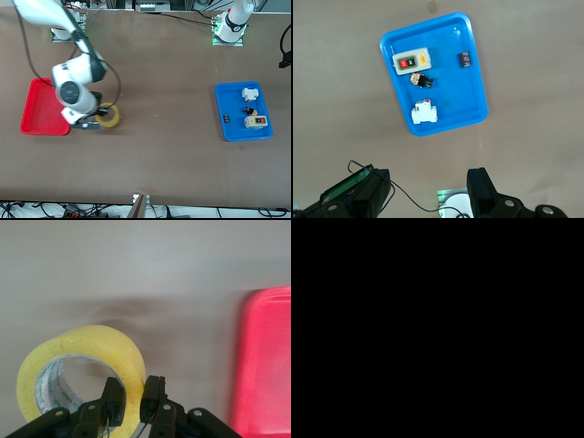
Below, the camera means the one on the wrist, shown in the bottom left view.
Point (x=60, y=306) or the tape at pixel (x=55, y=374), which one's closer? The tape at pixel (x=55, y=374)
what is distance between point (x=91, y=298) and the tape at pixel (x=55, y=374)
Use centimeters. About 14.3 cm
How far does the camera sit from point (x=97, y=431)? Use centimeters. About 8.5 cm
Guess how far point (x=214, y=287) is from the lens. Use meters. About 0.275 m
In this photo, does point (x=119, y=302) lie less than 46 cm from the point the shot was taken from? Yes
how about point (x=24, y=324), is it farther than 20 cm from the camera Yes
